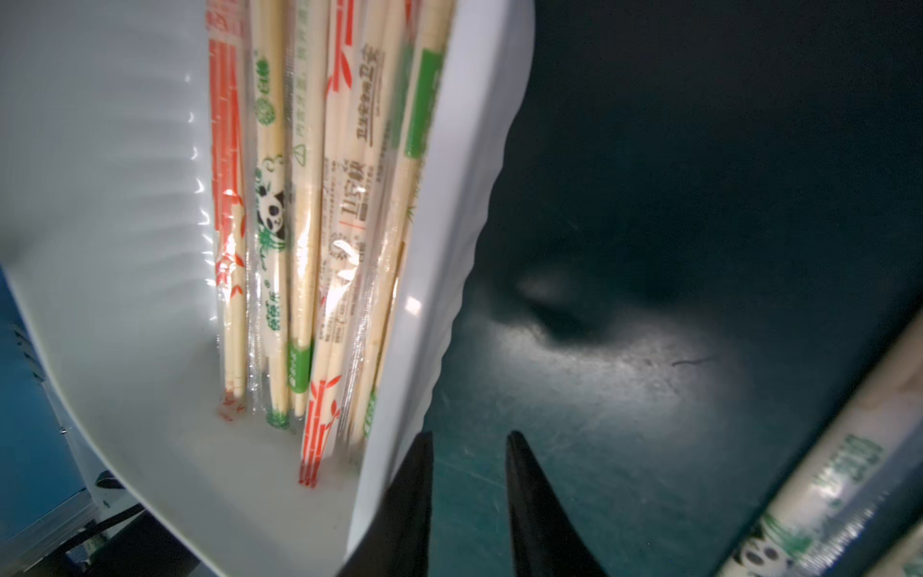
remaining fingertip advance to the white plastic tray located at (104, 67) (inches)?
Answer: Approx. 2.9 inches.
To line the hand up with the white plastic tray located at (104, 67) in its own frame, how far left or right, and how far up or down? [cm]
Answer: The in-plane displacement from the gripper axis to the white plastic tray located at (104, 67) amounts to 13.3 centimetres to the left and 9.9 centimetres up.
